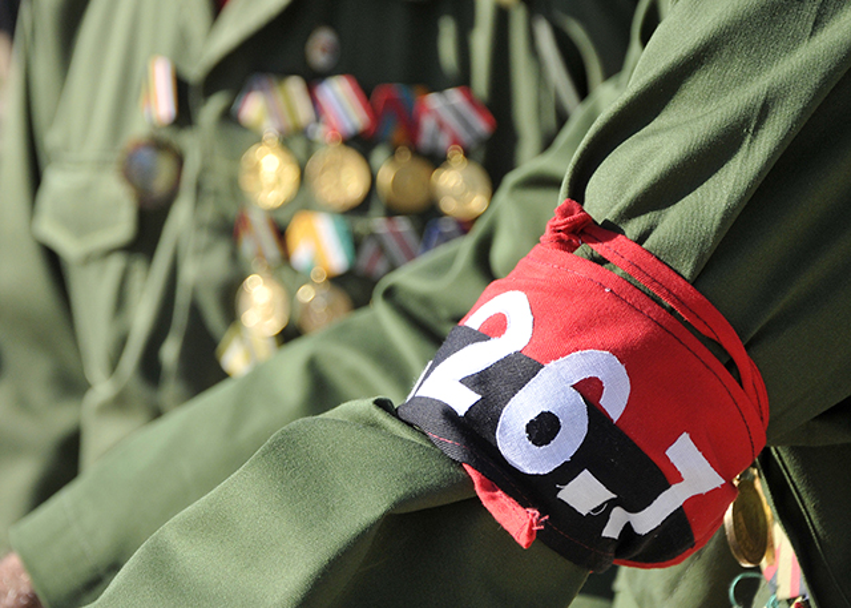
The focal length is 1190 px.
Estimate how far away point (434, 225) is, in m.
0.66
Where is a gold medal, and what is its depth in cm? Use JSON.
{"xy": [749, 523], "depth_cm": 42.6}
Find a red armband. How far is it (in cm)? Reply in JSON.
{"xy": [595, 403], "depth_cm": 37.3}
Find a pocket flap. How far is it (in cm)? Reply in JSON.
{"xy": [84, 210], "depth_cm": 69.4}
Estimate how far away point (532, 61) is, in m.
0.65
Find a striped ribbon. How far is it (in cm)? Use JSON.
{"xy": [274, 104], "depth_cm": 65.0}
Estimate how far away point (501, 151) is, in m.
0.66
